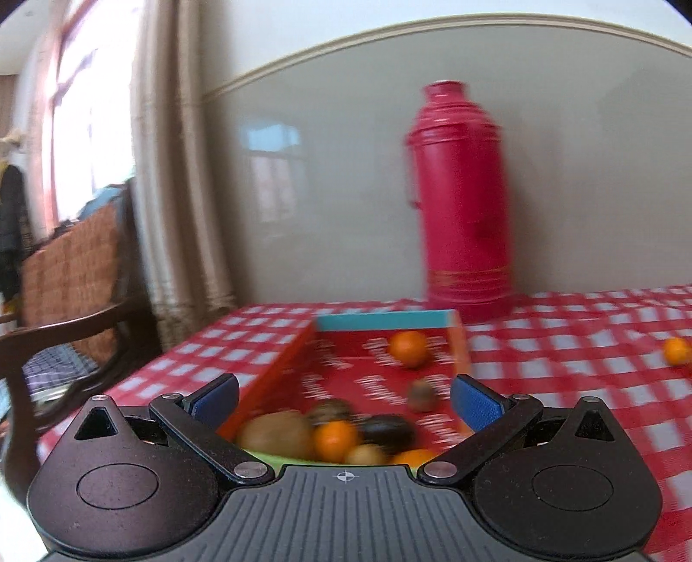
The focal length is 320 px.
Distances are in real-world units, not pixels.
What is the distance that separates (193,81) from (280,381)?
2.324 ft

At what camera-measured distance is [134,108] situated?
0.549 metres

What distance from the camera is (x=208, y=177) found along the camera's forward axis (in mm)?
646

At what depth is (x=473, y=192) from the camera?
1.237ft

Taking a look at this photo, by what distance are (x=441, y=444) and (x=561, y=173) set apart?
19.84 inches

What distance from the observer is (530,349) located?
336 mm

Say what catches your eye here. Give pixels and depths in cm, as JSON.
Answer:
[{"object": "wooden chair", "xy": [72, 276], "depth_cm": 82.5}, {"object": "red thermos", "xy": [461, 202], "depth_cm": 39.0}]

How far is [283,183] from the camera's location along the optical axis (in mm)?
638

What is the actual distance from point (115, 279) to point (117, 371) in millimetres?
238

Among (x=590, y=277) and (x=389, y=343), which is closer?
(x=389, y=343)

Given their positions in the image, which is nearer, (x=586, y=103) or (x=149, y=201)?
(x=586, y=103)

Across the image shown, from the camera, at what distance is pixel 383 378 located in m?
0.333

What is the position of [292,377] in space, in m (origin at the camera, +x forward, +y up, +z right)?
(0.315, -0.078, -0.054)

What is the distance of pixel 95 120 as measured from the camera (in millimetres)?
949

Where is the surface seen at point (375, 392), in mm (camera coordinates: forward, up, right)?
(312, -92, 29)

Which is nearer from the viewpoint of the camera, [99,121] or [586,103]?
[586,103]

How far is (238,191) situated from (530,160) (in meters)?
0.610

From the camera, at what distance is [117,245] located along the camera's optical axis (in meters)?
0.687
